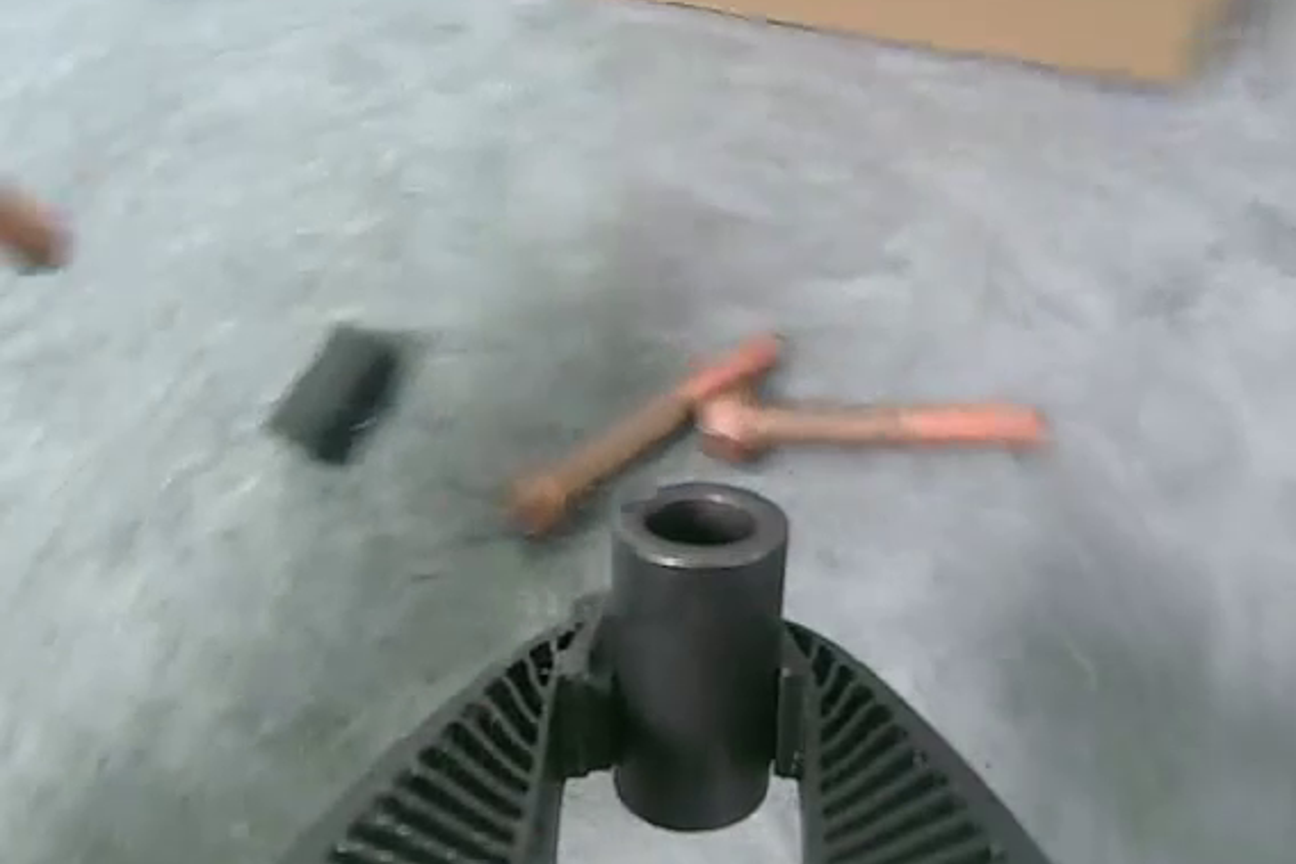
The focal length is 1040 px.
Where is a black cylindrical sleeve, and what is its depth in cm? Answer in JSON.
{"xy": [697, 605], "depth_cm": 11.1}
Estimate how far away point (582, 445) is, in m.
0.25
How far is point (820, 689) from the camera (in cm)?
11.7
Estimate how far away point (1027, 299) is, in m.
0.24
